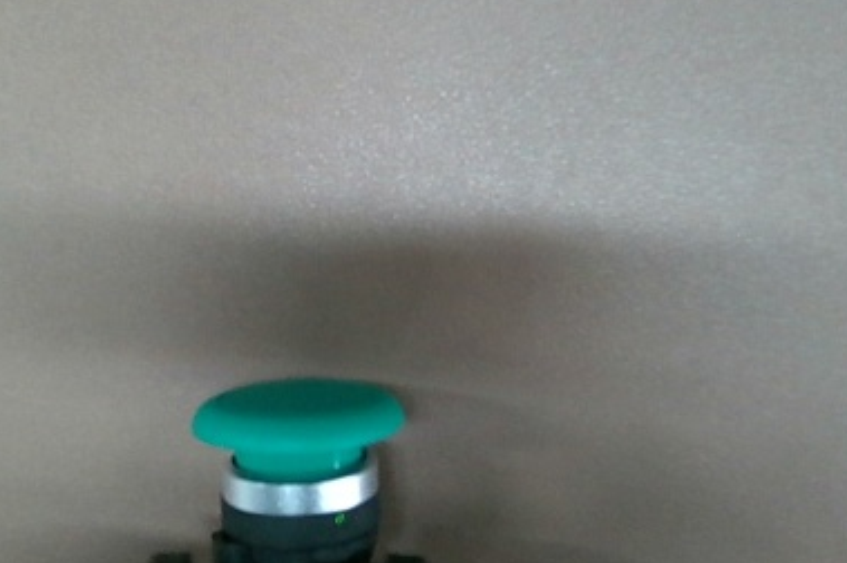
What is the distance between the camera and the green-capped button?
(1) 0.281 m (2) 0.147 m (3) 0.077 m (4) 0.535 m
(2)
Could you tell me how long the green-capped button is in the real world?
(1) 0.036 m (2) 0.056 m
(1)
